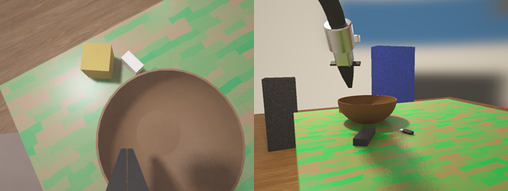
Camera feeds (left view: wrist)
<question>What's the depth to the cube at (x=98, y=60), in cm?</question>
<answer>About 22.4 centimeters</answer>
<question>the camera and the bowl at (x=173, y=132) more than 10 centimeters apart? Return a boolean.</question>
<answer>True</answer>
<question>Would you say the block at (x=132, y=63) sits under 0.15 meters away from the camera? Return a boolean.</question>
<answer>False</answer>
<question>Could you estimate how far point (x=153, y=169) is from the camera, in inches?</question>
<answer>About 9.1 inches</answer>
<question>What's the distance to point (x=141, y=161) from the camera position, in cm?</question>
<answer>About 23.5 centimeters</answer>
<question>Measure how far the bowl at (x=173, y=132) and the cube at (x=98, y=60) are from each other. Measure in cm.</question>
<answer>About 18.4 centimeters</answer>
